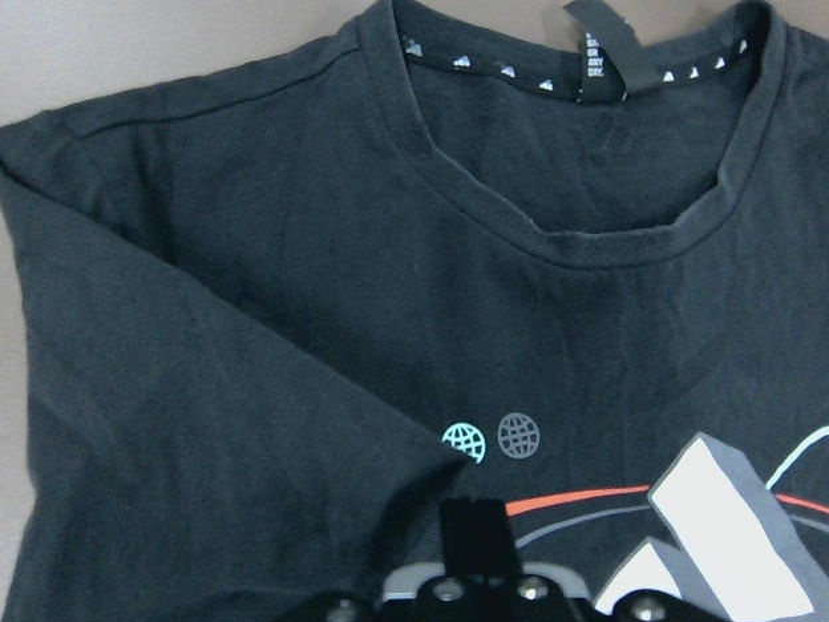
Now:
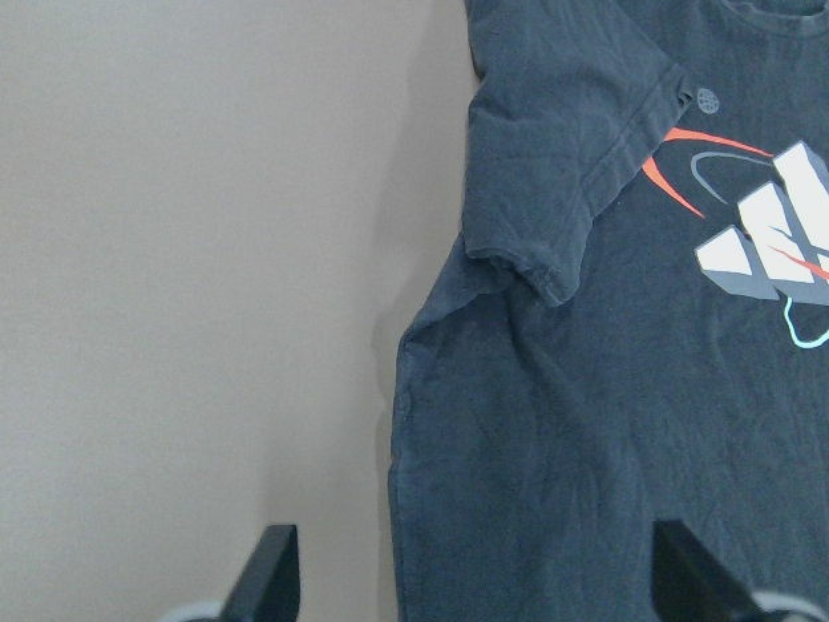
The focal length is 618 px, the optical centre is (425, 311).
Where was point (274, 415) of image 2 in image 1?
out of view
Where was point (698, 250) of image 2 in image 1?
out of view
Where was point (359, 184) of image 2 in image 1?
out of view
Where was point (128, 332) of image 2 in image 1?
out of view
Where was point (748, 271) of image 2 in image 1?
out of view
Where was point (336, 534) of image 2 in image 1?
out of view
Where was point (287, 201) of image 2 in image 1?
out of view
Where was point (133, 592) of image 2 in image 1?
out of view
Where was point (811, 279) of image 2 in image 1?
out of view
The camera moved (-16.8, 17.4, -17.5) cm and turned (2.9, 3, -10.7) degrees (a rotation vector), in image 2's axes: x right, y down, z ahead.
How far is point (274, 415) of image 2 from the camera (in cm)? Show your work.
In image 1: out of view, so can't triangulate
Estimated depth ≈ 25.0 cm
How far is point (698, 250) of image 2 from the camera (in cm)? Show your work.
In image 1: out of view, so can't triangulate
Estimated depth ≈ 34.3 cm
